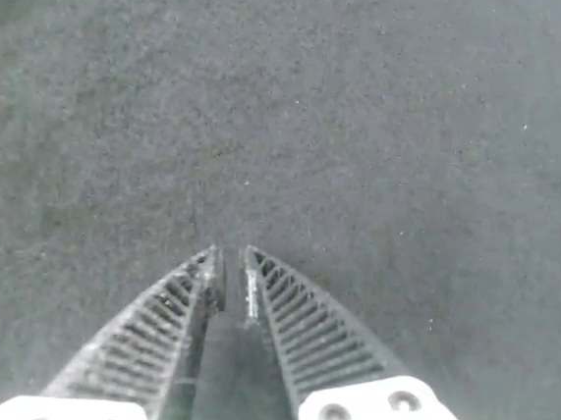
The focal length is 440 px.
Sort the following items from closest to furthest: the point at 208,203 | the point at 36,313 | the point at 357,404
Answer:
the point at 357,404 → the point at 36,313 → the point at 208,203

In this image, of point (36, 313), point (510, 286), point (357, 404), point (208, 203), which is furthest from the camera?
point (510, 286)

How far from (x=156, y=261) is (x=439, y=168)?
0.125 metres

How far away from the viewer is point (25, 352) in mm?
131

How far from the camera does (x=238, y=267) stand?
15.2 cm

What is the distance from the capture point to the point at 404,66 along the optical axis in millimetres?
206

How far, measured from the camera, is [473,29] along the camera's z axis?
226 millimetres

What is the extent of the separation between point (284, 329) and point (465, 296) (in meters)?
0.111

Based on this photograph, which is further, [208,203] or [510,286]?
[510,286]

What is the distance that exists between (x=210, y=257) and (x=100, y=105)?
74 mm

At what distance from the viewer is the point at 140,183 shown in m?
0.154

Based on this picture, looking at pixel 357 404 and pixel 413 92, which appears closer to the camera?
pixel 357 404

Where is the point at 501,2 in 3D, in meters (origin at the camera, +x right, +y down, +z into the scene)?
(0.116, -0.109, 0.239)

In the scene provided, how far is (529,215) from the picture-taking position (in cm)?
20.5

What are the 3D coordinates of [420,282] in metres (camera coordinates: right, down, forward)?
(0.055, 0.028, 0.179)

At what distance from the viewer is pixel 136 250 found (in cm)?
14.8

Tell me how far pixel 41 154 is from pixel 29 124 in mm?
12

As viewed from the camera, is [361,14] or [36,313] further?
[361,14]

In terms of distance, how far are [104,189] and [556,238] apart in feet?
0.631

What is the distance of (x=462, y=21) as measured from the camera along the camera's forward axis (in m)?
0.225

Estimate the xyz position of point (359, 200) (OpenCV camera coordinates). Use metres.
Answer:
(0.031, -0.004, 0.180)

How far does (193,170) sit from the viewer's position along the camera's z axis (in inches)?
6.37

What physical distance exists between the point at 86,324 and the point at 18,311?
20 mm
